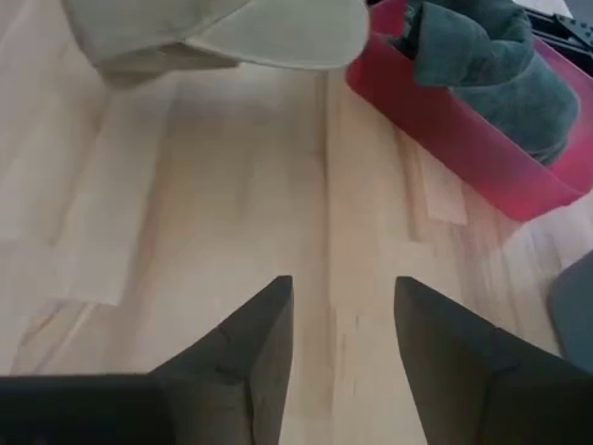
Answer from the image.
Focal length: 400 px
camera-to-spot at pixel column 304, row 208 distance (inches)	13
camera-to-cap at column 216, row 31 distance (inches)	9
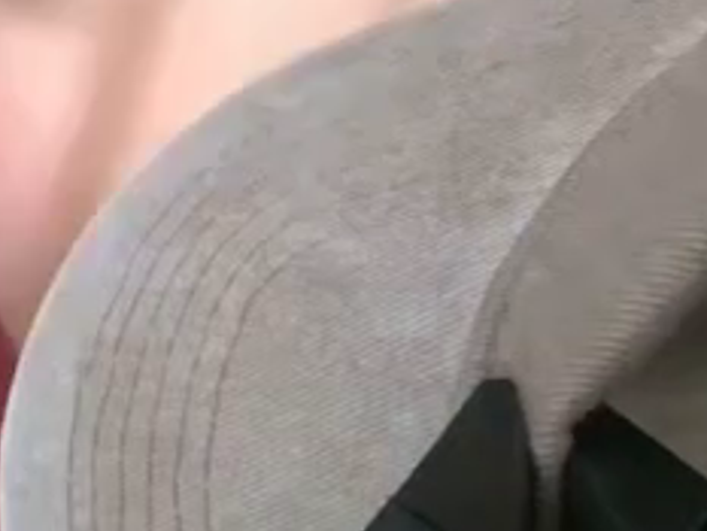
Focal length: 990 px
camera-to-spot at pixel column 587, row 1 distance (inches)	5
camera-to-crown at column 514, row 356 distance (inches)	4
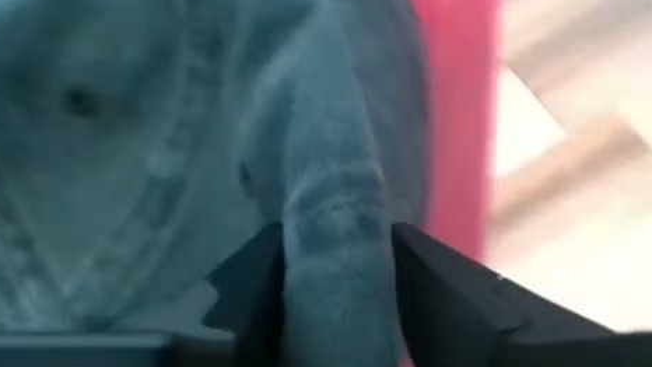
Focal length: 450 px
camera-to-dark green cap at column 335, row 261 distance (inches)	3
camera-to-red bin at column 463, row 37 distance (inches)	9
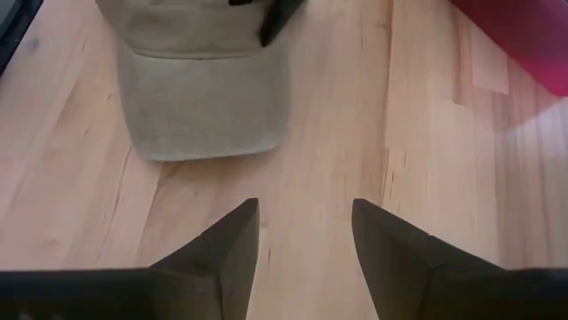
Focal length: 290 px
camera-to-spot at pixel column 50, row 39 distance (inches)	10
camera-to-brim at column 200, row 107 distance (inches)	8
